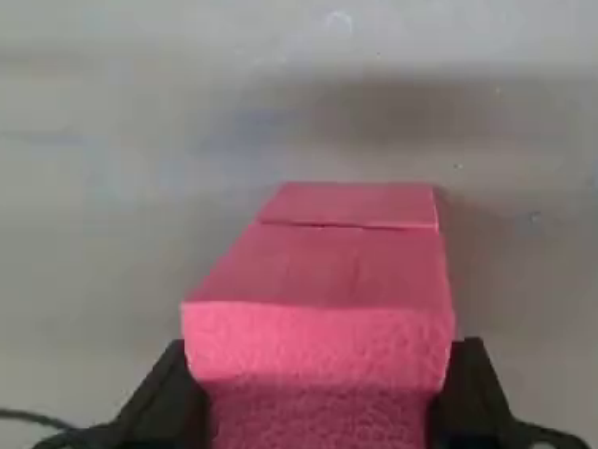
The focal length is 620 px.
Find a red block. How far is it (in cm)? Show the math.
Position in the image: (318, 331)
Endpoints: (190, 360), (446, 364)
Size in the image = sqrt((446 - 190)^2 + (364 - 360)^2) = 256 px
Actual size: about 5.2 cm
Distance = focal length * actual size / size in the image = 620 * 5.2 / 256 = 12.6 cm
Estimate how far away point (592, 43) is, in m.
0.241
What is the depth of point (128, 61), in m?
0.250
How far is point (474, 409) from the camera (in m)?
0.112
